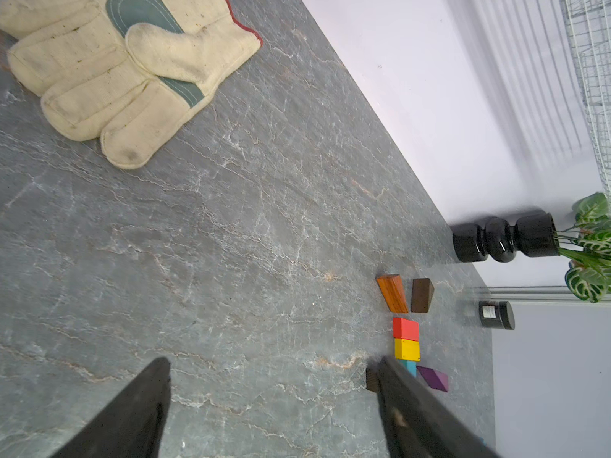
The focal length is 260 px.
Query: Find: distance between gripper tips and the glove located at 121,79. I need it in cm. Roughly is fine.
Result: 24 cm.
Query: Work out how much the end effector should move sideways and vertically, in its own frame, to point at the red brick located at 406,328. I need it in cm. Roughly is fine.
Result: 23 cm to the right; 25 cm down.
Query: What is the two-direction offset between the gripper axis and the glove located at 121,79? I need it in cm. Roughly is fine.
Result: 13 cm to the left; 9 cm up.
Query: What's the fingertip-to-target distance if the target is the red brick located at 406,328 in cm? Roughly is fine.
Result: 42 cm.
